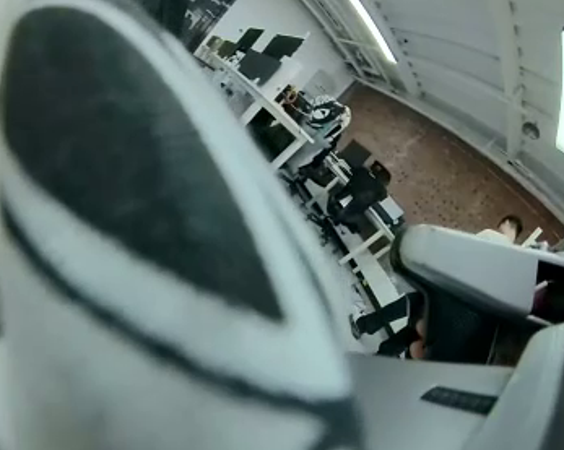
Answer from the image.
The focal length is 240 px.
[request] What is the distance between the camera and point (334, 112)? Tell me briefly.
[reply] The camera sees point (334, 112) at a depth of 82.7 inches.
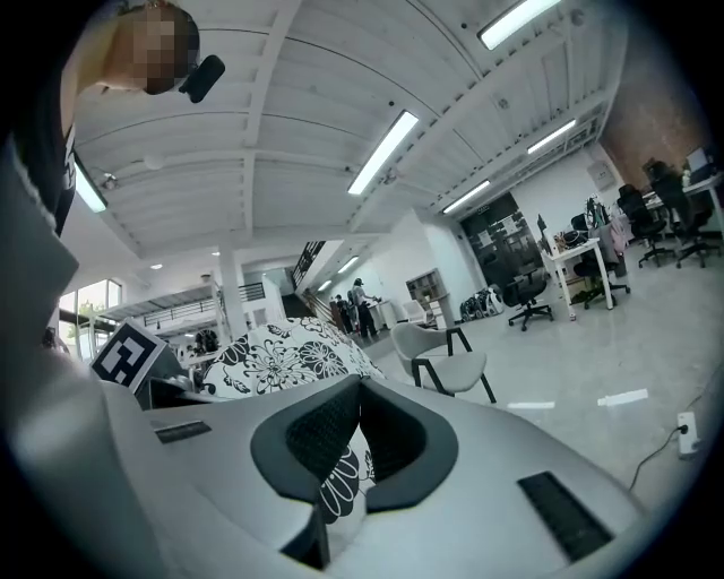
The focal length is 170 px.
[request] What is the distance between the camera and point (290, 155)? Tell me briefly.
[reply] The camera sees point (290, 155) at a depth of 61.8 inches.
